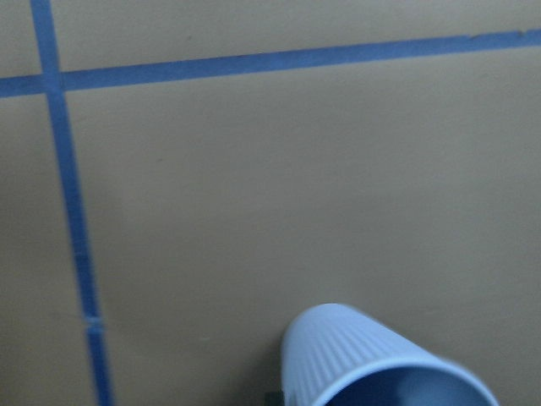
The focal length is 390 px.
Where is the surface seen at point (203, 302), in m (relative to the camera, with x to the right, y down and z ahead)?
(-0.040, 0.057, 0.233)

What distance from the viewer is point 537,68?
0.24 m

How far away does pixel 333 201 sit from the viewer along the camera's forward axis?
234 millimetres

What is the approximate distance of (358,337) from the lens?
0.19 meters

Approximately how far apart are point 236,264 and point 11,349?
13.7 cm

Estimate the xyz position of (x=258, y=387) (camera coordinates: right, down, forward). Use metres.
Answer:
(-0.008, 0.113, 0.244)

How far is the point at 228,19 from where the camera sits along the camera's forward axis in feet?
0.70

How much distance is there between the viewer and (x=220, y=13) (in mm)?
212

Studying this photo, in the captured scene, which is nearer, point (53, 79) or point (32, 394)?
point (53, 79)

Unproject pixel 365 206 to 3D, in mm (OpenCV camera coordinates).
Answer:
(57, 1, 237)

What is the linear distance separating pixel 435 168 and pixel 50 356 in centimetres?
25.3

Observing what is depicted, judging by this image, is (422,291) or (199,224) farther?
(422,291)

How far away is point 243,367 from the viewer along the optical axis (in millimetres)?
241

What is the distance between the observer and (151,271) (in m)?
0.23

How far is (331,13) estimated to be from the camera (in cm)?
21.9

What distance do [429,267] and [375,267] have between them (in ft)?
0.12

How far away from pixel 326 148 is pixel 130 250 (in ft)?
0.42

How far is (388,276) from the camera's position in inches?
9.63

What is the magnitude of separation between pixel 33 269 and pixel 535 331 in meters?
0.32

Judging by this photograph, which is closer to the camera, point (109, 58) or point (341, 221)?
point (109, 58)

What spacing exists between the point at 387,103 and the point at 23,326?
0.24m
